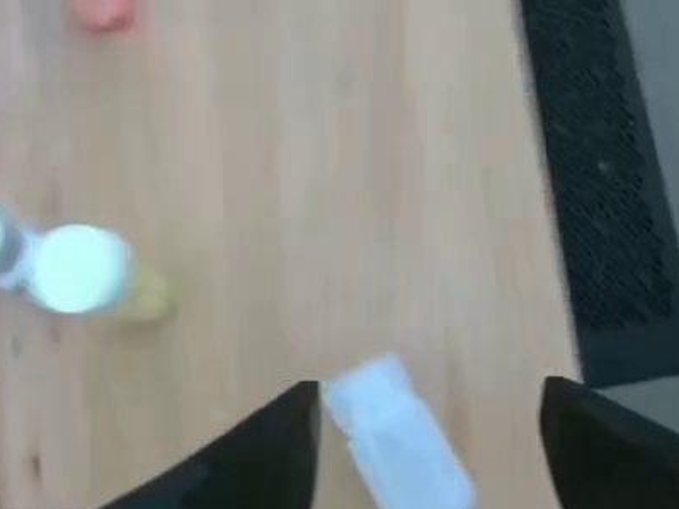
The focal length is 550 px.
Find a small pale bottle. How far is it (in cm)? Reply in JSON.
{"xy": [91, 280], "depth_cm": 16.1}
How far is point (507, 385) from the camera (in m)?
0.225
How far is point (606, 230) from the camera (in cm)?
105.5
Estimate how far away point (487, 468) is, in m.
0.220
